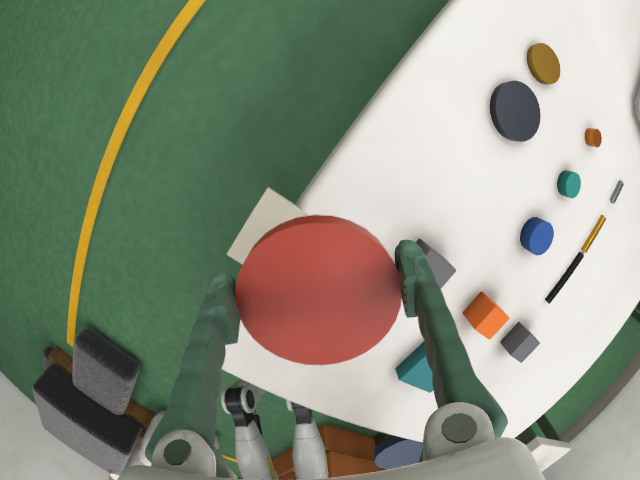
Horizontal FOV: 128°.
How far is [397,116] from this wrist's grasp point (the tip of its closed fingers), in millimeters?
221

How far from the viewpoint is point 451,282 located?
36.9 centimetres

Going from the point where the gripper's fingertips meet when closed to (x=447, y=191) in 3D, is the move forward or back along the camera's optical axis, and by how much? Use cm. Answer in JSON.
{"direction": "forward", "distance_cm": 15.0}

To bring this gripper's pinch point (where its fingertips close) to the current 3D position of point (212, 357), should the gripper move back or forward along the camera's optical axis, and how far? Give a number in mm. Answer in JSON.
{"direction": "back", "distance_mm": 61}

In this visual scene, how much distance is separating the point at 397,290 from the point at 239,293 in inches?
3.66

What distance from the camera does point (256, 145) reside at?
3.335ft

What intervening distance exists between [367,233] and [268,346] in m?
0.096

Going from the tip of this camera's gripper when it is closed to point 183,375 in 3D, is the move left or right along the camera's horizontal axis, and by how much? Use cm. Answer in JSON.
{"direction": "left", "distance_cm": 5.0}

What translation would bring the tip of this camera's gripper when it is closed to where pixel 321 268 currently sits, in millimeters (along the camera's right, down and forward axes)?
(3, -9, -17)

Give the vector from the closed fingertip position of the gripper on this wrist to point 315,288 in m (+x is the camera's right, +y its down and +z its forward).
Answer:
(0.000, 0.003, -0.013)

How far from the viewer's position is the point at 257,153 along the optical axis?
1027mm

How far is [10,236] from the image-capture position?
108.9 centimetres

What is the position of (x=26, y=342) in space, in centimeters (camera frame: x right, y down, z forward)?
(-249.2, 87.0, 140.2)

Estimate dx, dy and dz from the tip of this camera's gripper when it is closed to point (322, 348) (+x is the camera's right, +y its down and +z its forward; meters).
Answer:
(0.004, 0.046, 0.002)

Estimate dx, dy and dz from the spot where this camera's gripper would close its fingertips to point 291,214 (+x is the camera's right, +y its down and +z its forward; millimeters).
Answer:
(-30, -54, 156)

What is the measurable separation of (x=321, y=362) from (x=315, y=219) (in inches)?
3.84

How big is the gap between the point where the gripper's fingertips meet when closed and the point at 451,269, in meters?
0.213

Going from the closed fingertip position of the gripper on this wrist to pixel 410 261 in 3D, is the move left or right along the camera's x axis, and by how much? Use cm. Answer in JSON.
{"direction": "right", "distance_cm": 5.1}

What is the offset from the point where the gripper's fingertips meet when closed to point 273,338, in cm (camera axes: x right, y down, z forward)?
(-2.7, 3.8, -0.1)

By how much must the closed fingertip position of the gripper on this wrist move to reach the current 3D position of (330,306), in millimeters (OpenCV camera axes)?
(9, 14, -9)
